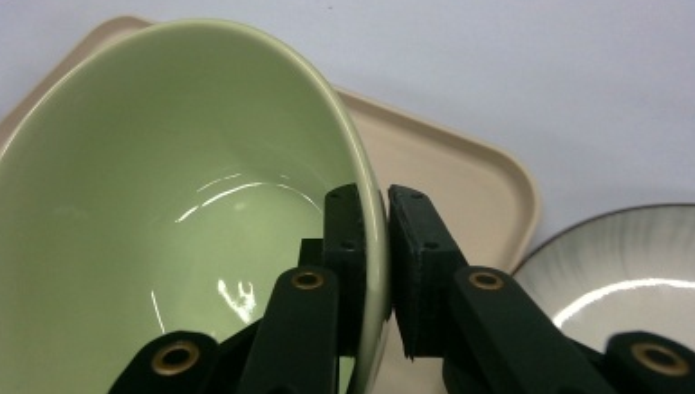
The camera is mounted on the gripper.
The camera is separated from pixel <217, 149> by 0.122m.
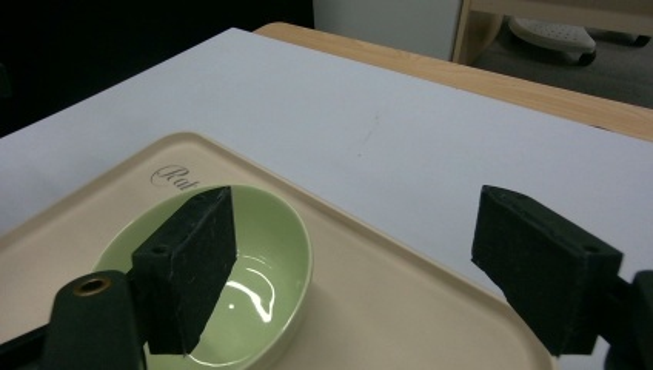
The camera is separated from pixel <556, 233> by 0.070m.
